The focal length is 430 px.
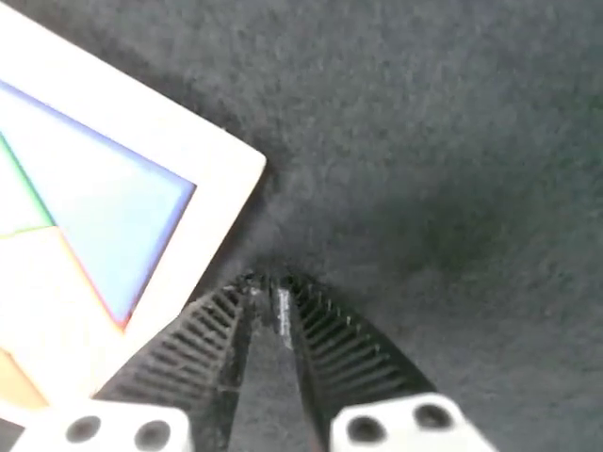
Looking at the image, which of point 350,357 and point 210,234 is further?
point 210,234

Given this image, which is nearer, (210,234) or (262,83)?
(262,83)

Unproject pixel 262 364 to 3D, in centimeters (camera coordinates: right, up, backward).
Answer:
(-1.1, -4.9, -14.4)

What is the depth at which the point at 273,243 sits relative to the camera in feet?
0.384

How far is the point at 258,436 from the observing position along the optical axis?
0.164 m

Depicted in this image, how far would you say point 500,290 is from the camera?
119mm

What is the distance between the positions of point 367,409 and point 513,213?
6.3cm

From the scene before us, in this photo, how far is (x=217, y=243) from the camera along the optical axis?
11.9cm

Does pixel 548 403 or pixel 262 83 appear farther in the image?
pixel 548 403

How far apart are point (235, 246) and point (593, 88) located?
93mm

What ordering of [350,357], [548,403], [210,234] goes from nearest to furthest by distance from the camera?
[350,357], [210,234], [548,403]

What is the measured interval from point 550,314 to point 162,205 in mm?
112

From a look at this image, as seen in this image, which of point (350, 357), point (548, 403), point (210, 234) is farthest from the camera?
point (548, 403)

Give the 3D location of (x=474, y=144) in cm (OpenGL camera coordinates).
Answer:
(4.1, 1.8, -10.0)

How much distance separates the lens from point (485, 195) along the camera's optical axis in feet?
0.348

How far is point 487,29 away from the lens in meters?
0.089

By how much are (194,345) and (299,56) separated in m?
0.068

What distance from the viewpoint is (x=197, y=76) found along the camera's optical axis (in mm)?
98

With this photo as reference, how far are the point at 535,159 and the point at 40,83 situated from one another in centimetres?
11.8

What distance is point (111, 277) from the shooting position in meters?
0.128

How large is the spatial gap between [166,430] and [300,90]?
0.241 feet

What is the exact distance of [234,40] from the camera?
3.67 inches

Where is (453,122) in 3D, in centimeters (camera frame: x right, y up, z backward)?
(3.6, 2.2, -9.8)
